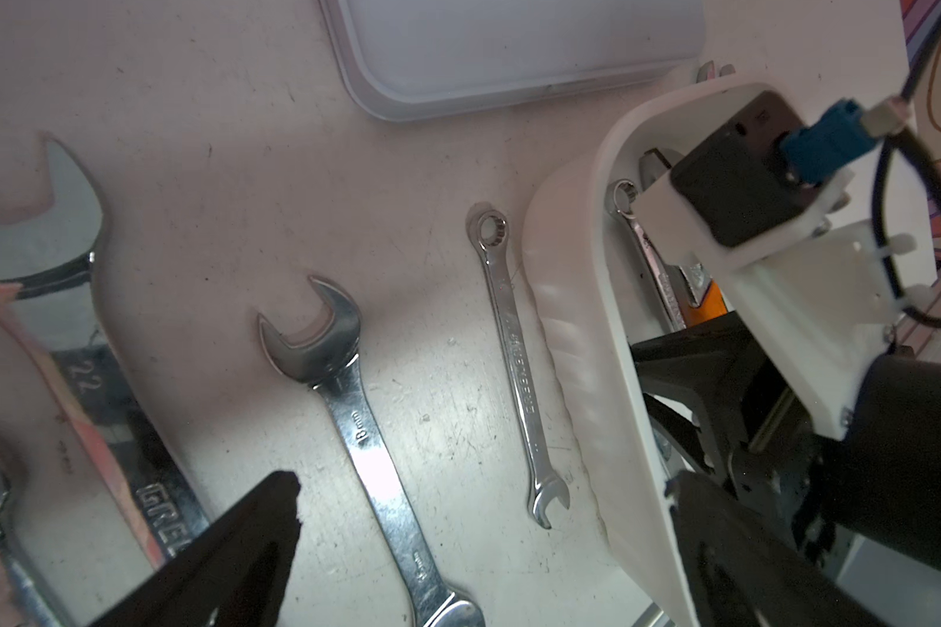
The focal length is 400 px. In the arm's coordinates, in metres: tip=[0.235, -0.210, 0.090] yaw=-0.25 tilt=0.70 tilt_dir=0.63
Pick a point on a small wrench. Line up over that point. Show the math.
Small wrench: pixel (548, 485)
Spot straight below the gripper: (394, 411)
Error right in the picture: about 0.077 m
Error up in the picture: about -0.044 m
Picture right, in the arm's axes = (cos(yaw), sin(yaw)) = (cos(-0.25), sin(-0.25)) = (0.969, -0.247)
Picture up, in the arm's axes = (-sin(yaw), cos(yaw)) = (0.247, 0.969)
Move = error right * picture right + error up * picture up = 0.077 * (0.969, -0.247) + (-0.044) * (0.247, 0.969) = (0.064, -0.062) m
Goal = tip + move = (0.235, -0.210) + (0.064, -0.062) = (0.299, -0.272) m
Length of the move = sqrt(0.064^2 + (-0.062)^2) = 0.089 m
Lined up already (within 0.02 m)? 0.089 >= 0.02, so no
